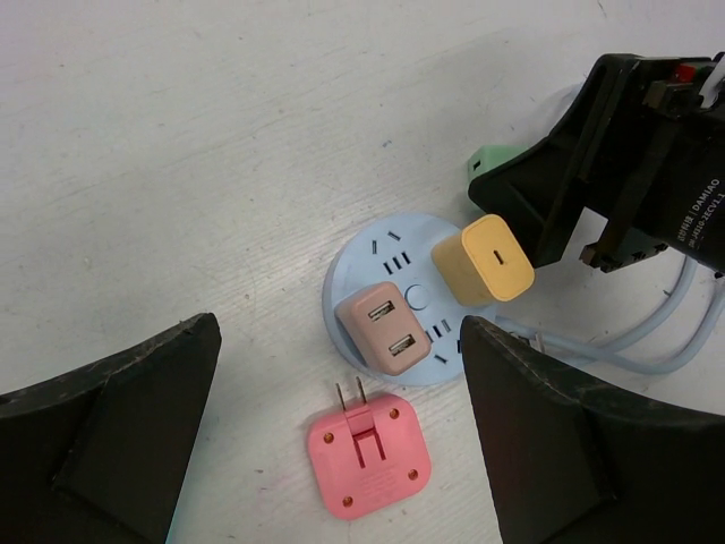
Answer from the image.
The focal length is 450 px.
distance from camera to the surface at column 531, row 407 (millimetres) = 90
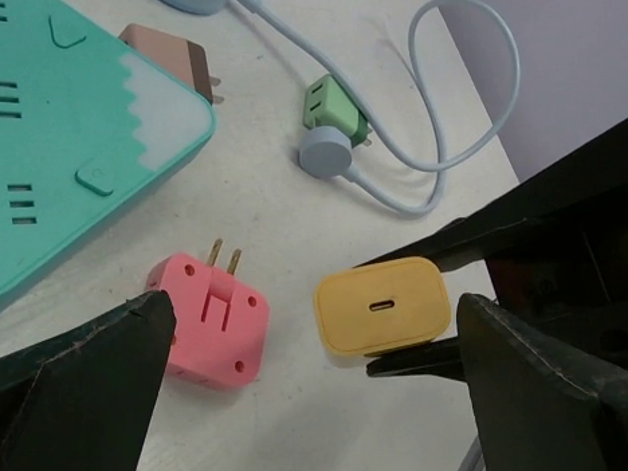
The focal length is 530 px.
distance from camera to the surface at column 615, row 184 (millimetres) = 165
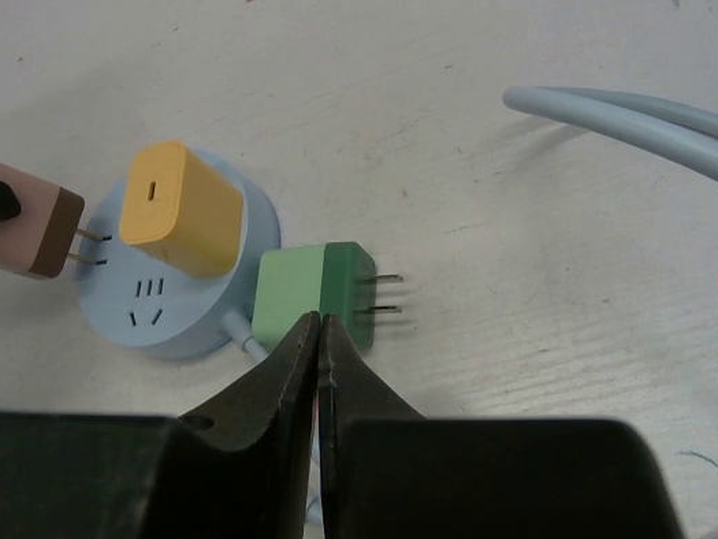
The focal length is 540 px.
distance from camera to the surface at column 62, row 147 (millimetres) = 345
